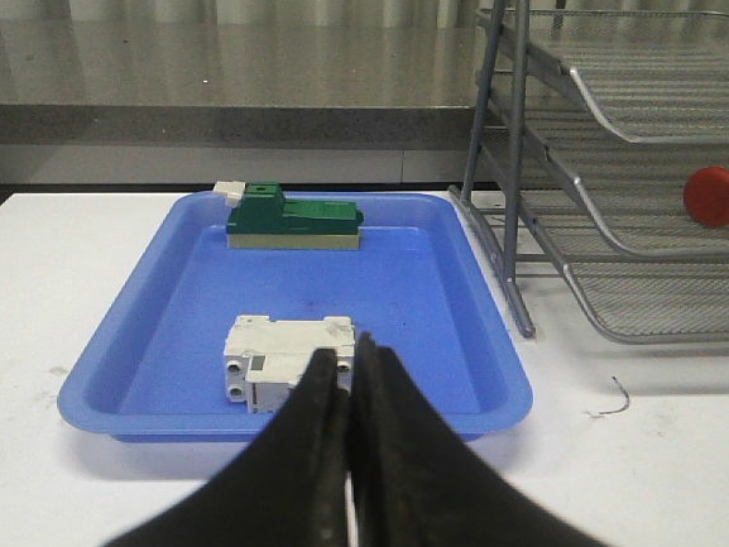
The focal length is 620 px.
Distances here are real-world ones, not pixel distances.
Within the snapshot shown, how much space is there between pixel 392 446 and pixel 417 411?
0.040ft

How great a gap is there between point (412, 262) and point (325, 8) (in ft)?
2.70

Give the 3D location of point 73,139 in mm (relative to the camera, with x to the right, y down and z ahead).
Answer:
(-302, -139, 639)

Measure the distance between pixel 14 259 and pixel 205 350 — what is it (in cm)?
23.1

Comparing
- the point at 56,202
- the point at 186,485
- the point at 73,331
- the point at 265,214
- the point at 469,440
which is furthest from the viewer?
the point at 56,202

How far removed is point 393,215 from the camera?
594 mm

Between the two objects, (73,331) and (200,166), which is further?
(200,166)

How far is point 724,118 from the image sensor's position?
396 millimetres

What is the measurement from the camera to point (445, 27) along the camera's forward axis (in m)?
1.22

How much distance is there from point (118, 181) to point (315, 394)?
635 mm

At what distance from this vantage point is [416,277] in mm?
514

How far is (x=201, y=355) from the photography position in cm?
41.5

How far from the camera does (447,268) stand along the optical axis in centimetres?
50.1

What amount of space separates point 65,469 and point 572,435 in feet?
0.92

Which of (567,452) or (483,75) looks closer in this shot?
(567,452)

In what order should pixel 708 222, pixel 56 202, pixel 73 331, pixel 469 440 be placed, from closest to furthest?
pixel 469 440 → pixel 708 222 → pixel 73 331 → pixel 56 202

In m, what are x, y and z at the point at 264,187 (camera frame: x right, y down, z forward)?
(-0.090, -0.077, 0.552)

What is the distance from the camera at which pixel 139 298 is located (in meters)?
0.43

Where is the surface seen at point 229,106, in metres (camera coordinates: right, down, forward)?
(-0.140, -0.172, 0.633)

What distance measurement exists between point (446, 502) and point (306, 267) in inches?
18.12

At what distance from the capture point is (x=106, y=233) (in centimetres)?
57.8

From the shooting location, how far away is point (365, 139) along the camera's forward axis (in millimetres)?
663

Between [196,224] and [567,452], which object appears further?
[196,224]
